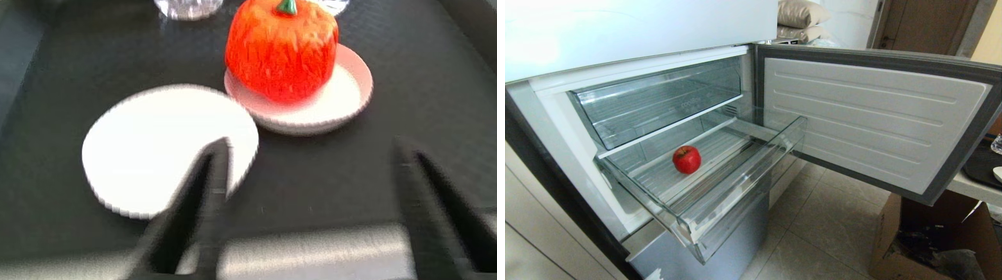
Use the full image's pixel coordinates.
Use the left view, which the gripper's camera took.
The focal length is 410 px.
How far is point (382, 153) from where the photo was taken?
0.266 m

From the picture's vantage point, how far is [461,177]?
254mm

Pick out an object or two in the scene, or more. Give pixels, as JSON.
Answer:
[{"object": "bare dish", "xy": [148, 144]}, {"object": "white dish", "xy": [344, 100]}, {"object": "tray", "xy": [444, 88]}, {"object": "orange-red pepper", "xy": [279, 54]}]

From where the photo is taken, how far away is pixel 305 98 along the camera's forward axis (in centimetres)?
26.6

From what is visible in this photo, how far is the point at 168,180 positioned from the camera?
9.62 inches

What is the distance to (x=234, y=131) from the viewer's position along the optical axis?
0.260 m

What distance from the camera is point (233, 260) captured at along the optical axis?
0.734 ft
